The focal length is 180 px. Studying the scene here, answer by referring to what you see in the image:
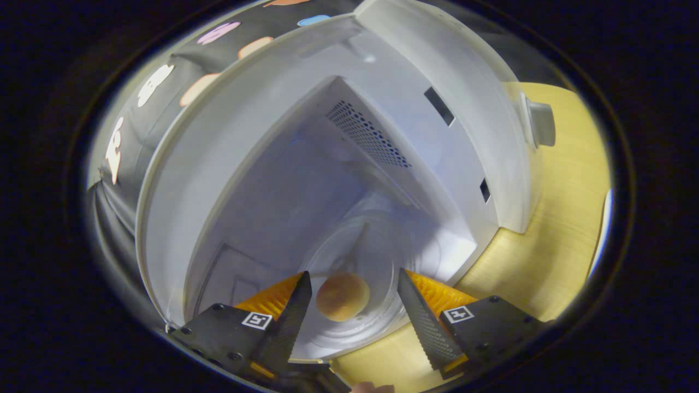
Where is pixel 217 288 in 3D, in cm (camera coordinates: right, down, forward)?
(-21.8, 16.4, 18.6)

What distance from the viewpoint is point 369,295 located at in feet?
0.529

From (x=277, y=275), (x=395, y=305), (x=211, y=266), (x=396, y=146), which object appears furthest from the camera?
(x=277, y=275)

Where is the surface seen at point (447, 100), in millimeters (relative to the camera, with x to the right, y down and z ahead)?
(47, -56, 62)

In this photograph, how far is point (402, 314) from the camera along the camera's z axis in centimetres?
12.5

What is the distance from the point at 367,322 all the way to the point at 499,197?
18.2cm

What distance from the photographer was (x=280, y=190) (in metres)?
0.236

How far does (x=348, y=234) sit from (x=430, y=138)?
0.201 metres

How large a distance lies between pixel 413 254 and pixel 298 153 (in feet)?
0.671

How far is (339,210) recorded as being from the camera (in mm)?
282

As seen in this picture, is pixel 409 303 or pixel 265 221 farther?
pixel 265 221

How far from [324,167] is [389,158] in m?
0.164

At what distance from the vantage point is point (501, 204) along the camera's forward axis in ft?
0.350

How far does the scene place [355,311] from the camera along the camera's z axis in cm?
14.9

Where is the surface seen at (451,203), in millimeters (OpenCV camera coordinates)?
(62, 2, 95)

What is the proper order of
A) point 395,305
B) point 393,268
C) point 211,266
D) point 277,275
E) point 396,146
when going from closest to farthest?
point 396,146, point 395,305, point 393,268, point 211,266, point 277,275

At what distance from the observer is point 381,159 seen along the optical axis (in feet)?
0.378

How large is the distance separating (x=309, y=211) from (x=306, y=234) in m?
0.045

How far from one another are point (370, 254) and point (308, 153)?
0.573 ft

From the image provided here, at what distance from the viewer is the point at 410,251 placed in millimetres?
166

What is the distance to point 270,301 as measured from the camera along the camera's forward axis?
3.25 inches

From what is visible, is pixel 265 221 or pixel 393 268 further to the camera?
pixel 265 221

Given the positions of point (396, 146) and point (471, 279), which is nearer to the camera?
point (396, 146)
